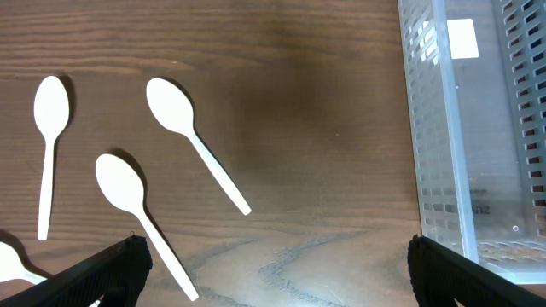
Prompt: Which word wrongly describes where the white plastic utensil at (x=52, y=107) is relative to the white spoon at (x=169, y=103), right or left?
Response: right

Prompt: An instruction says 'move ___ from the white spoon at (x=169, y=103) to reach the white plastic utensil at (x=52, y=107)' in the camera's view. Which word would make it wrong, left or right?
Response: right

